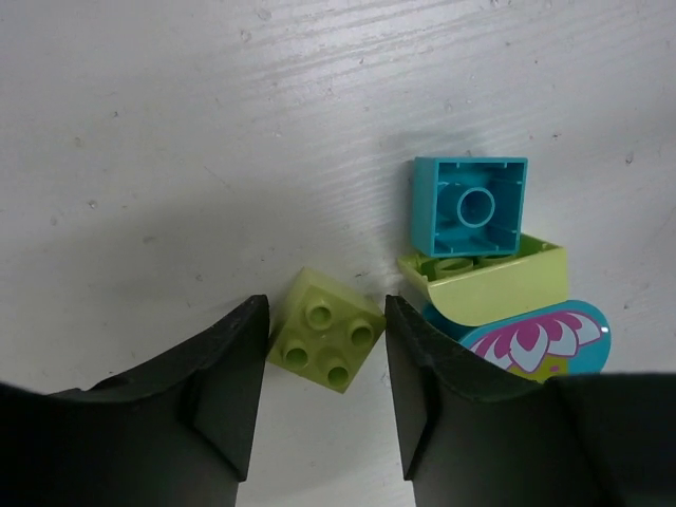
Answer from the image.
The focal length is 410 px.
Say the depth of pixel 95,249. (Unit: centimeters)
13.8 centimeters

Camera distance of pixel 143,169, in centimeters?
13.4 centimeters

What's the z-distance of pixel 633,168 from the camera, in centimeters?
16.3 centimeters

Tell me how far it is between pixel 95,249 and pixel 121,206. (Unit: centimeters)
1.8 centimeters

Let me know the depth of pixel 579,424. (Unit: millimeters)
34 millimeters

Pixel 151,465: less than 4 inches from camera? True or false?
true

